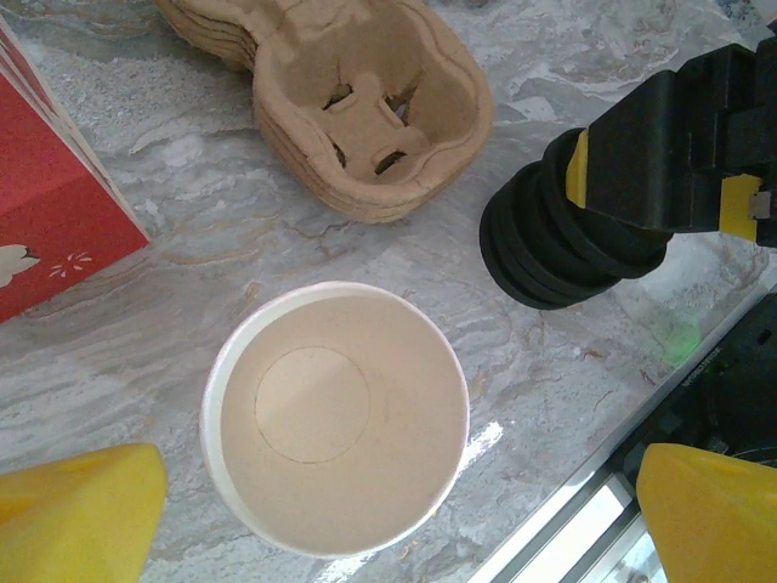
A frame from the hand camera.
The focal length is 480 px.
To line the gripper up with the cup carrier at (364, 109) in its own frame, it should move 0.021 m to the left and 0.049 m up.
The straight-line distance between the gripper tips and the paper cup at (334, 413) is 0.171 m.
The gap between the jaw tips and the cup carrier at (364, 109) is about 0.225 m.
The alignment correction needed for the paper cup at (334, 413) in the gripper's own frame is 0.035 m to the left and 0.099 m down.
